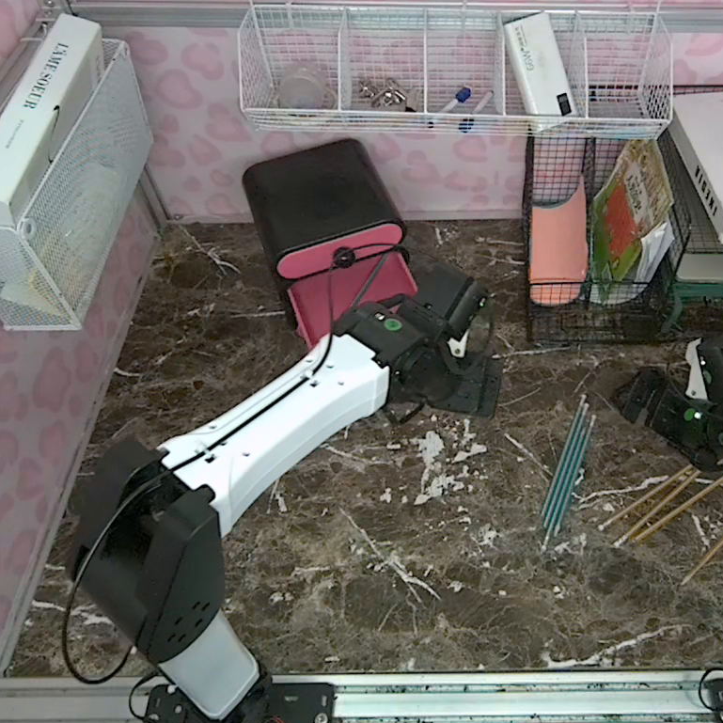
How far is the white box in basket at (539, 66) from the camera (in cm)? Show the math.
Edge pixels: (523, 15), (555, 116)
Physical size ≈ 13.6 cm
Apparent size = √((555 − 523)² + (116 − 15)²) = 106 px
Focal length ≈ 700 px
Depth = focal length × physical size / apparent size = 700 × 13.6 / 106 = 89.8 cm
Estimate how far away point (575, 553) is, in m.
0.865
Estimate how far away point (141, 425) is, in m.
0.984
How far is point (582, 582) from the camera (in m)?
0.843
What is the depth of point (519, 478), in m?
0.929
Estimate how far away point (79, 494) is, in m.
0.923
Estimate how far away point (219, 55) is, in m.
1.035
